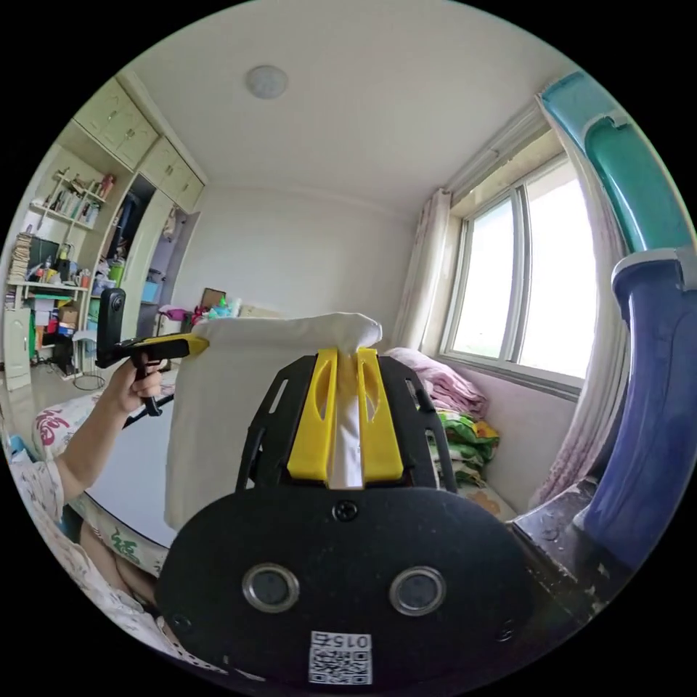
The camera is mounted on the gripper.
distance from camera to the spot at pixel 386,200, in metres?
2.77 m.
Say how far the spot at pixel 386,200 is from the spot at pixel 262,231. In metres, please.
2.05 m.
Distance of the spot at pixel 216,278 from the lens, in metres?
2.74 m.
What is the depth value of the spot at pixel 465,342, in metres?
2.19 m.
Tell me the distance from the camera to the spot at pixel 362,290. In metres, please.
3.07 m.
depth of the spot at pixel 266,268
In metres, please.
2.84 m.
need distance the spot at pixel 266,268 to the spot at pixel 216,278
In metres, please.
0.84 m.
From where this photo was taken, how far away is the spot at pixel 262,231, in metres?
2.76 m.
